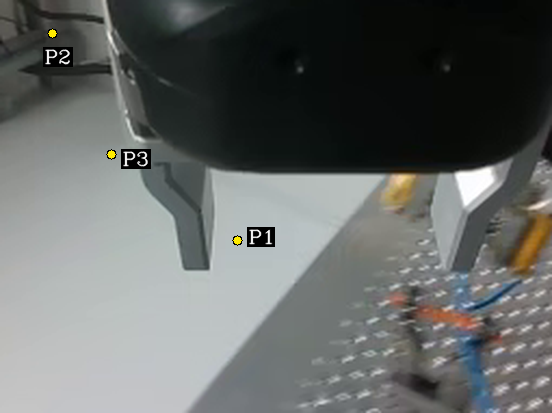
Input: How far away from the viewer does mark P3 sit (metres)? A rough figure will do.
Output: 1.9
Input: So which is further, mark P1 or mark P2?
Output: mark P2
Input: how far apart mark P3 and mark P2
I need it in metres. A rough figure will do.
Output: 0.5
